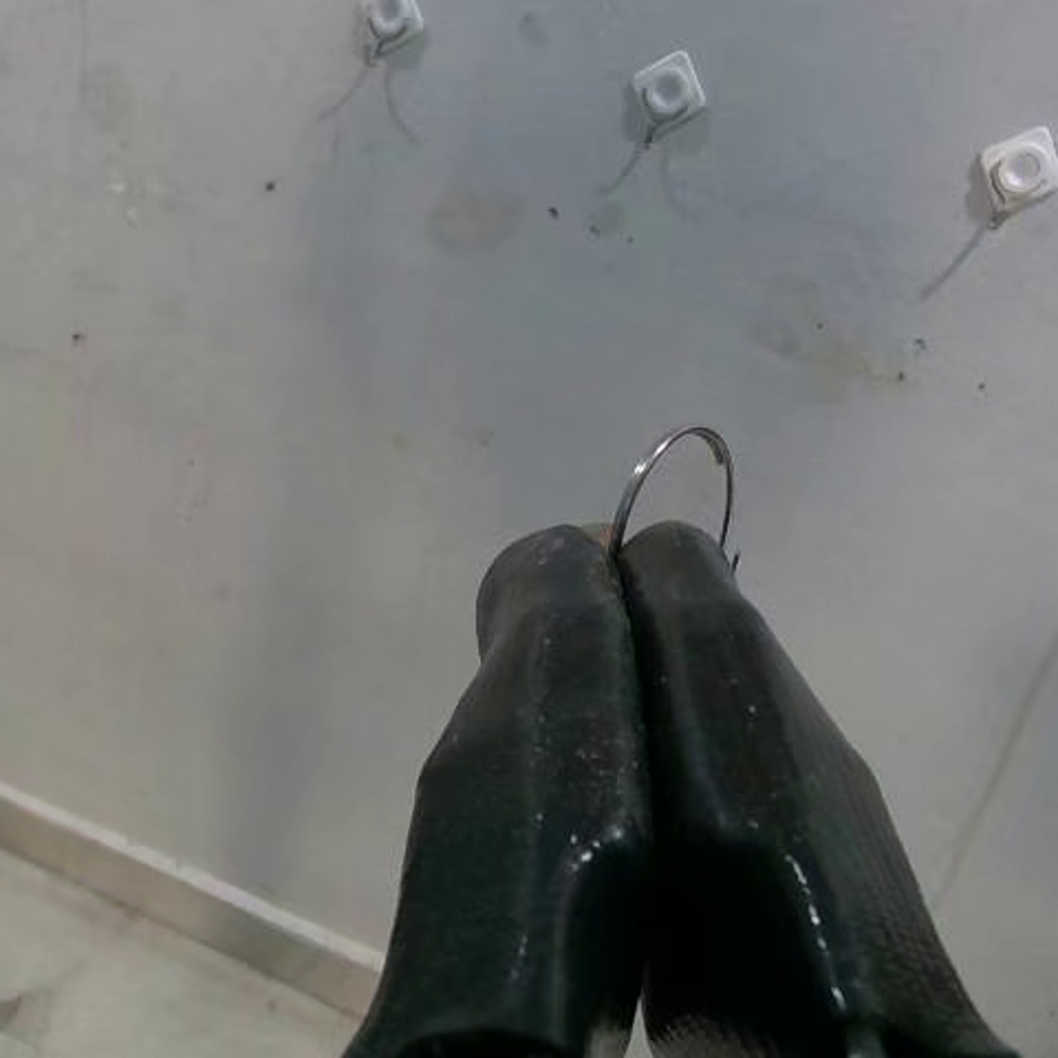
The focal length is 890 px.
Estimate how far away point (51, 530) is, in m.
0.914
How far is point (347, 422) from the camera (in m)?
0.806
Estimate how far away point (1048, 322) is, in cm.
61.4
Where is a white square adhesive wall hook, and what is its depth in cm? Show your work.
Location: (668, 89)
Edges: (653, 62), (683, 121)
Apparent size = √((683 − 653)² + (121 − 62)²) = 66 px
Real size ≈ 4.6 cm
Distance = focal length × real size ÷ apparent size = 890 × 4.6 ÷ 66 = 62.0 cm
